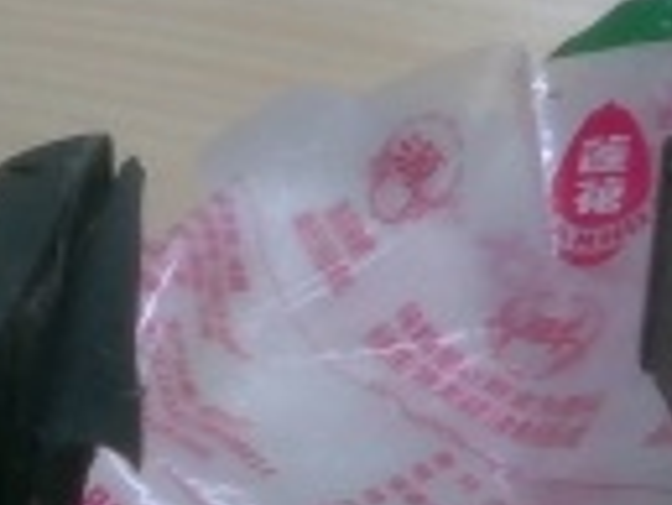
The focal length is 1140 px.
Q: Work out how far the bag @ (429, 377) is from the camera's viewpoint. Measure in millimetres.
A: 176 millimetres
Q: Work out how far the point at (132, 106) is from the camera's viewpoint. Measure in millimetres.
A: 280 millimetres
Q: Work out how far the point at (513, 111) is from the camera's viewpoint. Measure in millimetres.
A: 191 millimetres
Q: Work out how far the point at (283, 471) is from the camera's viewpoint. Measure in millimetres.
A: 151 millimetres
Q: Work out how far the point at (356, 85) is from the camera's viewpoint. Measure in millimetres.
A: 279 millimetres
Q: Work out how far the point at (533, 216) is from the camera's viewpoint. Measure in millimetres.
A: 194 millimetres
